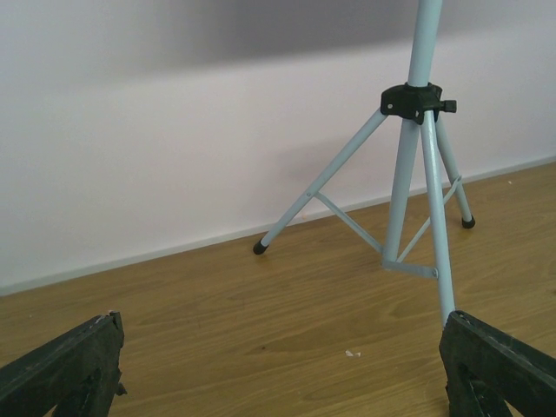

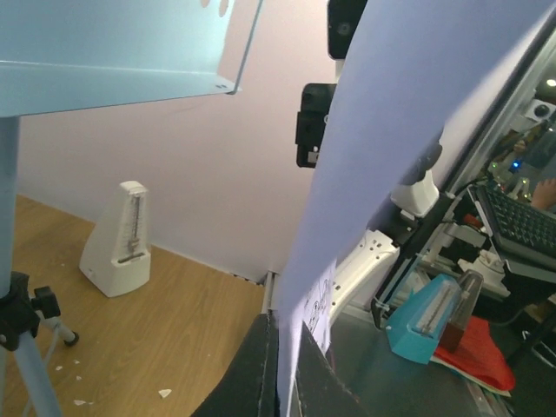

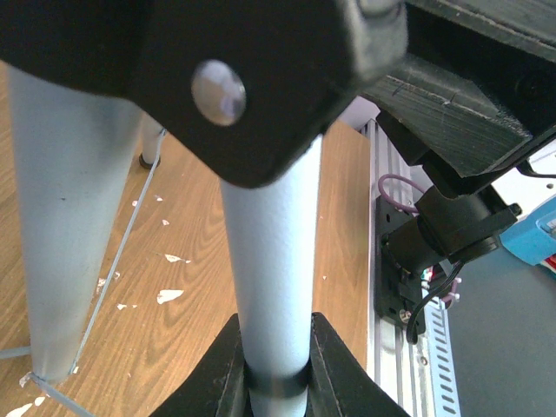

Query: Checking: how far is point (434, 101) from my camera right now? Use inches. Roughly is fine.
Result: 3
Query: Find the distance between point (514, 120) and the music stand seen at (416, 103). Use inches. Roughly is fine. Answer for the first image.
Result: 19
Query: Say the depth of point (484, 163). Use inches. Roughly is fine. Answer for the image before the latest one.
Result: 28
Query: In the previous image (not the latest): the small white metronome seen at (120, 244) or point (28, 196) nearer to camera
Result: small white metronome seen at (120, 244)
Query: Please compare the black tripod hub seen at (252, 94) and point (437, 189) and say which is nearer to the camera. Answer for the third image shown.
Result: black tripod hub seen at (252, 94)
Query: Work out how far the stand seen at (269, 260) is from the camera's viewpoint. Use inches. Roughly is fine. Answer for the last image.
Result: 2
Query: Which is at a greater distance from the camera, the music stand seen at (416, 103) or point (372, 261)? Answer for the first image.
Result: point (372, 261)
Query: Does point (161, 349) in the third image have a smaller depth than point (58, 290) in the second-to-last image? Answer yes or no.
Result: Yes.
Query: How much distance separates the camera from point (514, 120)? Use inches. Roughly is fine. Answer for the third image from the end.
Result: 26
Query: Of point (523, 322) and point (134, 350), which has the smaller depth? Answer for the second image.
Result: point (134, 350)
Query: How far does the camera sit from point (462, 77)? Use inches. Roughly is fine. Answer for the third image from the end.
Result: 23
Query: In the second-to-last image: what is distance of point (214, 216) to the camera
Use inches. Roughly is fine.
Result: 32
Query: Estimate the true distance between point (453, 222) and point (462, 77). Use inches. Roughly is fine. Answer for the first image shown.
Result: 10
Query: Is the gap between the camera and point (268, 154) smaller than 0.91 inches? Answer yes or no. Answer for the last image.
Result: No.
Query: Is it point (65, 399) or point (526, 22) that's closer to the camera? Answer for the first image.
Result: point (65, 399)
